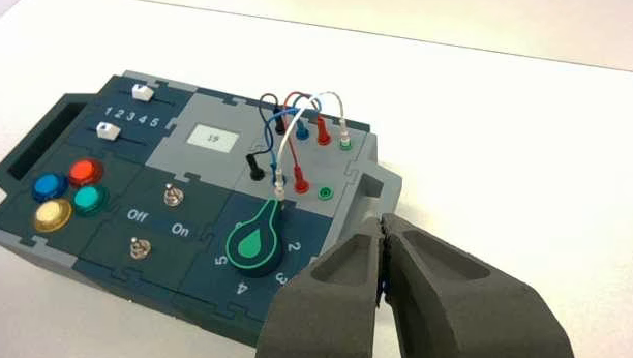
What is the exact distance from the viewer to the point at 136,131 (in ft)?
1.557

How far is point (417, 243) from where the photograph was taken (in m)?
0.111

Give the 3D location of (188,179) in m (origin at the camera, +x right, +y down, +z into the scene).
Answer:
(-0.121, 0.000, 0.434)

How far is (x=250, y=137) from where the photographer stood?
1.472 feet

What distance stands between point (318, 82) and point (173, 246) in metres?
0.298

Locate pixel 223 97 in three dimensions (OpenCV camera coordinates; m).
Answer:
(-0.099, -0.089, 0.482)

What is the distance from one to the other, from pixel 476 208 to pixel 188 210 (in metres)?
0.292

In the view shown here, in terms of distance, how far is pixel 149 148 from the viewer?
460mm

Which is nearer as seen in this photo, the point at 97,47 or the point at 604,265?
the point at 604,265

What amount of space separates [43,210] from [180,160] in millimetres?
127

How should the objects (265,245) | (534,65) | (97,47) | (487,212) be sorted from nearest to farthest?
(265,245) → (487,212) → (534,65) → (97,47)

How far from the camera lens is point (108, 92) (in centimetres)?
51.1

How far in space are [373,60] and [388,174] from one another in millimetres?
252

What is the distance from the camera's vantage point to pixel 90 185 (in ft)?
1.459

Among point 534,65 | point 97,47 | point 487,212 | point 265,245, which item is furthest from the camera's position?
point 97,47

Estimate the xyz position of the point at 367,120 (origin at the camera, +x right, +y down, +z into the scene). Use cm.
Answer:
(6.5, -7.4, 54.6)

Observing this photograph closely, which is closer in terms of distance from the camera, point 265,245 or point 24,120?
point 265,245

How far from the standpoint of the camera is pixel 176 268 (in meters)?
0.388

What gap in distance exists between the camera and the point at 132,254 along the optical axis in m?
0.399

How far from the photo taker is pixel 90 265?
40.3cm

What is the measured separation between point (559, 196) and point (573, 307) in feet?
0.392

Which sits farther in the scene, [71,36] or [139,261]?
[71,36]

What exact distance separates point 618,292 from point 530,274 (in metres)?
0.081
